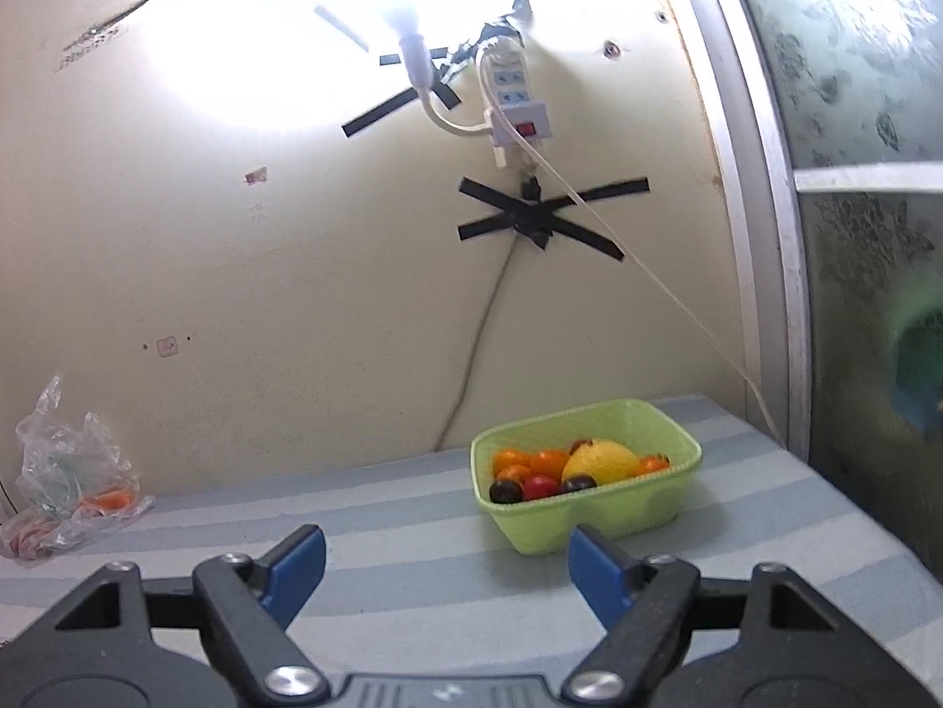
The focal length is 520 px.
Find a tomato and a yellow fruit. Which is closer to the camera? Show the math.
Tomato: pixel (551, 462), depth ≈ 41.8 cm
Yellow fruit: pixel (608, 462), depth ≈ 36.2 cm
Compare the depths: 36.2 < 41.8
Closer: yellow fruit
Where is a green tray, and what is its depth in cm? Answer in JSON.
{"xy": [631, 505], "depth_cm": 34.1}
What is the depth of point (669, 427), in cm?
40.4
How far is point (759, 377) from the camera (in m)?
0.567
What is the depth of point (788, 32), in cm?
32.5
